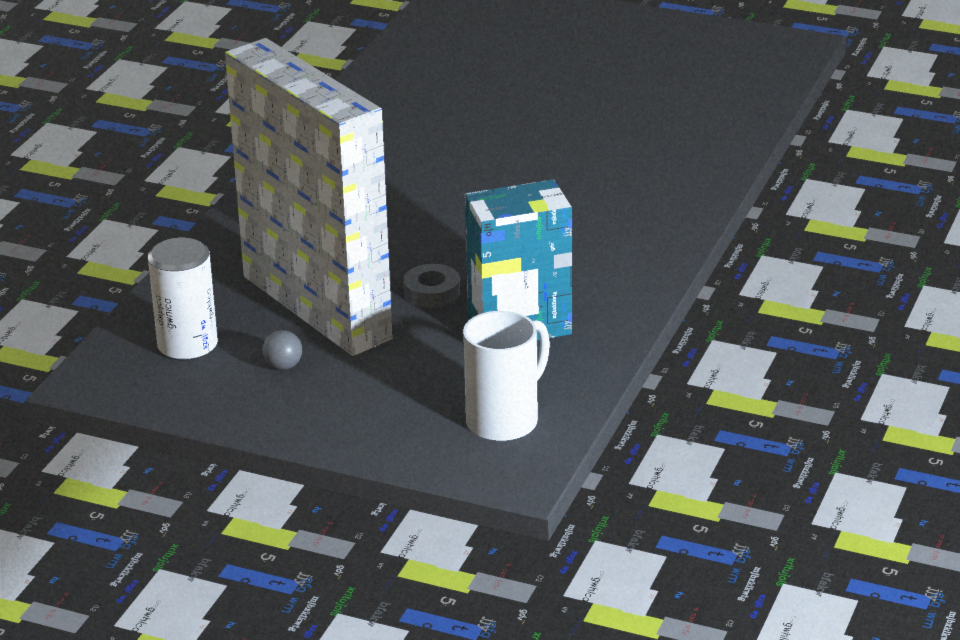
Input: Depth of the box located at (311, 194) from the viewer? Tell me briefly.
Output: I'd estimate 2.65 meters.
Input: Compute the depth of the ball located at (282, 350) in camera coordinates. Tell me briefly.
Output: 2.66 meters or so.
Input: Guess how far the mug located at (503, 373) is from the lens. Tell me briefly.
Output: Approximately 2.52 meters.
